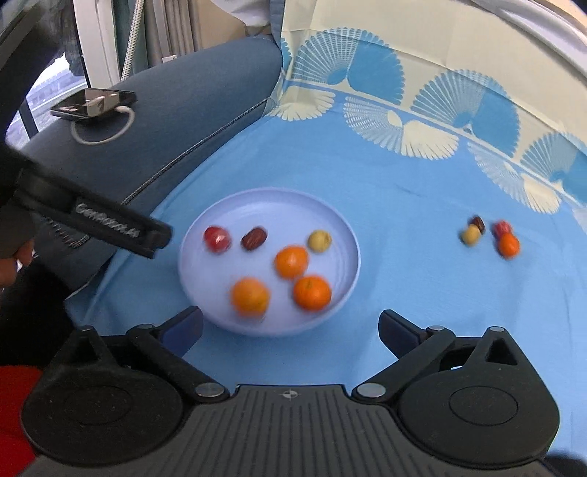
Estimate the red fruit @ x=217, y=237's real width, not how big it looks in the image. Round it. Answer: A gripper closing on the red fruit @ x=217, y=237 needs an opening of about 1 inch.
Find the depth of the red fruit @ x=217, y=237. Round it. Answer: The red fruit @ x=217, y=237 sits 12 inches from the camera.
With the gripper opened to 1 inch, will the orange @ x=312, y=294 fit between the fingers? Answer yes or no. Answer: No.
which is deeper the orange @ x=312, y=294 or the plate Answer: In terms of distance to the camera, between the orange @ x=312, y=294 and the plate the larger belongs to the plate.
